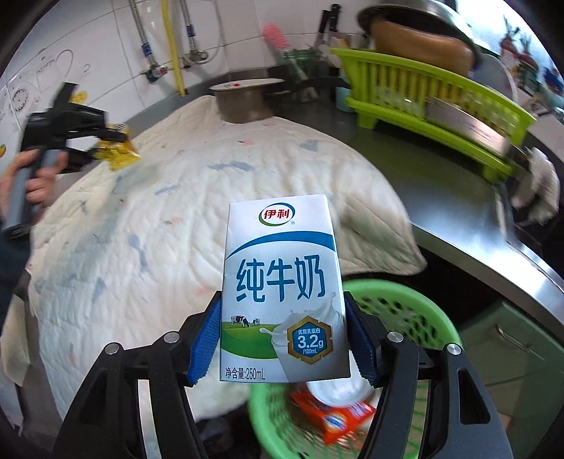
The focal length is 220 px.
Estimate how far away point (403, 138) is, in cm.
36.8
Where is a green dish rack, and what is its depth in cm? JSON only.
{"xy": [392, 88], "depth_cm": 28.8}
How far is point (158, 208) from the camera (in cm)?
30.6
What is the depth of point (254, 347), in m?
0.093
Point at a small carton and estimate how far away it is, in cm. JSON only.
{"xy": [282, 303], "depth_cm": 10.4}
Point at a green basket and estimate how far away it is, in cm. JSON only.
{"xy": [269, 426], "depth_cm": 17.4}
